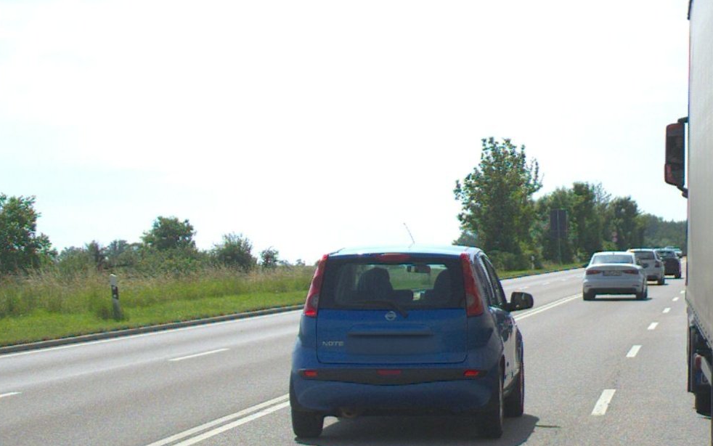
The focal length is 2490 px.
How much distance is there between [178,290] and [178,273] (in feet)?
4.56

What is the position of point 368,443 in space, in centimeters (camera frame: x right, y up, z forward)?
(9, -171, 1935)

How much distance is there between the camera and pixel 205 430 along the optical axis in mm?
21036

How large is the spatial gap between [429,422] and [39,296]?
2973 centimetres

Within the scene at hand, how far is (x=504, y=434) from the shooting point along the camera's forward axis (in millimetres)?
18376

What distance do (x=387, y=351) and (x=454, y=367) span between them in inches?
20.1

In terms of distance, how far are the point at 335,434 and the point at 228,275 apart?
46.3 m

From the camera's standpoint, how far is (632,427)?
2094 centimetres

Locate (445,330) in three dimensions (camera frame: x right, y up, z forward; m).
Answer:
(0.65, -0.78, 18.22)

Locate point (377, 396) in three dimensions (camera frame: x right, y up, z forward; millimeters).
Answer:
(159, -1261, 18187)

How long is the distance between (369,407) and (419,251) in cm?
137

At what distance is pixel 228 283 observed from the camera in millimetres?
65333

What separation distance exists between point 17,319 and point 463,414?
27.0 metres

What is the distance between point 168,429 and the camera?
2119 centimetres

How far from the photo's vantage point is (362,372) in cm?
1823

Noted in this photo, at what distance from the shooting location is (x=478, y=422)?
18.4 metres

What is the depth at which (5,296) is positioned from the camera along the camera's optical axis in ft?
150

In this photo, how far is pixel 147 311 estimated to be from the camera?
48.9 m
